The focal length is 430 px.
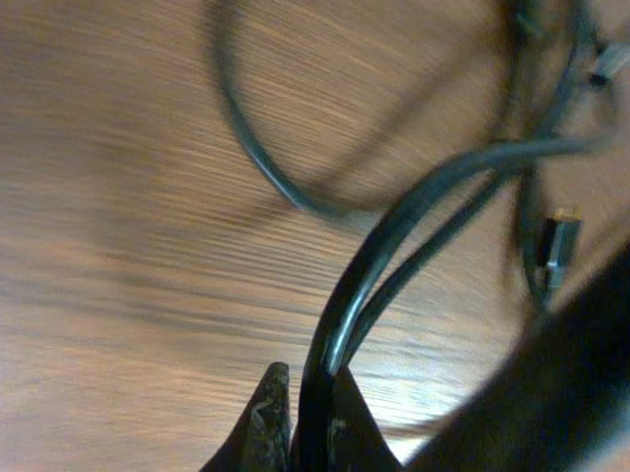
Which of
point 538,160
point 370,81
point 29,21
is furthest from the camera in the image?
point 538,160

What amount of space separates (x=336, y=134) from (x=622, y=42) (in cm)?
14.1

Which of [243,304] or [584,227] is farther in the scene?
[584,227]

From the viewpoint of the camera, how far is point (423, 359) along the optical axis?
0.173 m

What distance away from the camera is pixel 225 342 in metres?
0.151

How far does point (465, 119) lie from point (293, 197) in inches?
3.02

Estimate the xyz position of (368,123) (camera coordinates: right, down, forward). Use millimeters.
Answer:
(20, -42, 158)

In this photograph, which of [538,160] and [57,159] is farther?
[538,160]

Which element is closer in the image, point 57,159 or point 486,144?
point 57,159

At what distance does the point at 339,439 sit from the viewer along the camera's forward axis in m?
0.065

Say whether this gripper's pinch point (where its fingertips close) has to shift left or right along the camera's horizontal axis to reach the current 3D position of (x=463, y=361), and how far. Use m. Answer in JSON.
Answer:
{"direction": "right", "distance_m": 0.063}

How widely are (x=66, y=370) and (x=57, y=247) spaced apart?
0.040 m

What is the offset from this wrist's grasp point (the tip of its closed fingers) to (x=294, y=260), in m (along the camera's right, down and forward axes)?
(-0.007, -0.025, 0.060)

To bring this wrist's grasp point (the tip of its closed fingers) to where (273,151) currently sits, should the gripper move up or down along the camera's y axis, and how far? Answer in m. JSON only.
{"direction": "up", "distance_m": 0.064}

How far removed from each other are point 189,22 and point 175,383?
0.121 m

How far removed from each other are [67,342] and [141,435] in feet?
0.134

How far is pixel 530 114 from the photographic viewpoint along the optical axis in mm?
176

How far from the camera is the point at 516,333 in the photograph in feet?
0.604

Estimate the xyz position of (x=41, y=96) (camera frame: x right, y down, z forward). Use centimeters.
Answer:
(-8.3, -4.3, 12.9)

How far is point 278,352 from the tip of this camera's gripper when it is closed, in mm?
63

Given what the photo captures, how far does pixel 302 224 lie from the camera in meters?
0.154

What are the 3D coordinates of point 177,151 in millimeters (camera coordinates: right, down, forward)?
(-45, -28, 141)

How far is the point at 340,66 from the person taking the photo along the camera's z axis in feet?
0.502

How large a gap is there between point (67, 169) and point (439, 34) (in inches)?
5.52

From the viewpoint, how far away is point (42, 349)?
0.135m

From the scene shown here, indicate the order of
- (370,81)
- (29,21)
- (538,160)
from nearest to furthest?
(29,21)
(370,81)
(538,160)

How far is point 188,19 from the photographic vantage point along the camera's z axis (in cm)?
13.8
